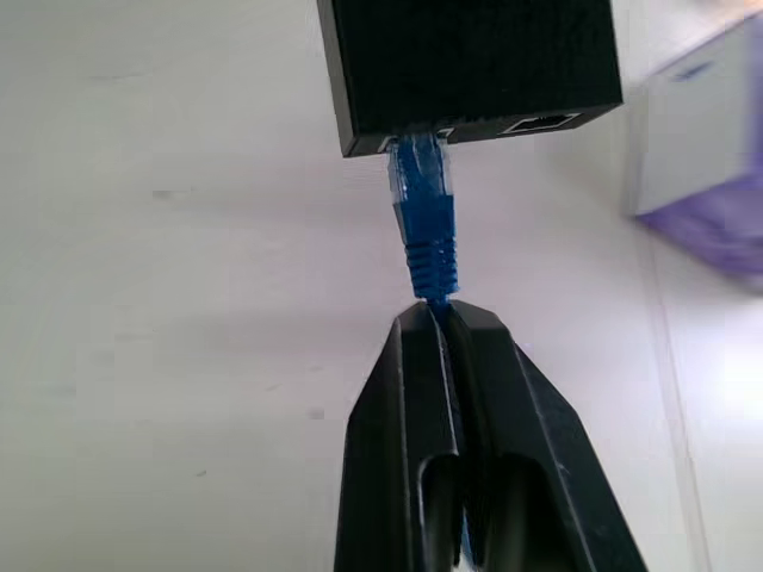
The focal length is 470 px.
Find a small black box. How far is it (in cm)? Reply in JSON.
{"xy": [470, 70], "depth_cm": 7.9}
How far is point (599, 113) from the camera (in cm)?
8.6
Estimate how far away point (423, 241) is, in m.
0.092
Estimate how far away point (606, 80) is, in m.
0.081
